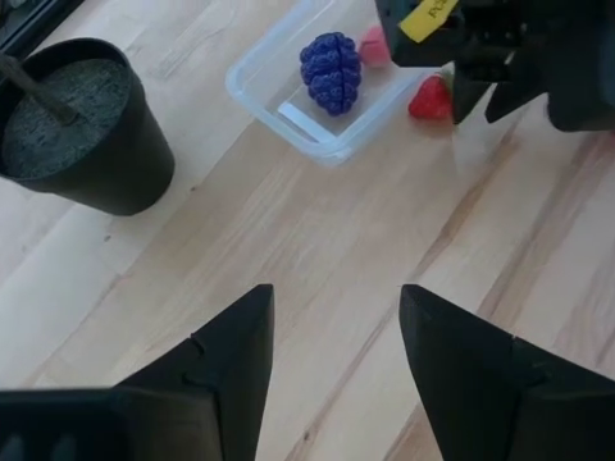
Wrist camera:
Find the distance between the purple bumpy fruit at (331,69) and the camera. No need to be exact. Answer in a sentence.
The purple bumpy fruit at (331,69) sits about 32 centimetres away.
Looking at this photo, what's the depth of the point at (406,233)? No need to be exact. Tell me briefly.
30 centimetres, roughly.
Work out how far the point at (39,213) is from the camera's viewpoint. No need to be exact. Tell me briefly.
Somewhere near 37 centimetres.
the point at (406,258) further than 14 centimetres from cam
True or false?
true
Which is further into the scene, the point at (317,165) or the point at (393,368)? Answer in a sentence.
The more distant is the point at (317,165).
What is the depth value of the point at (569,147)? No need to be exact. Answer in a sentence.
The point at (569,147) sits about 30 centimetres away.
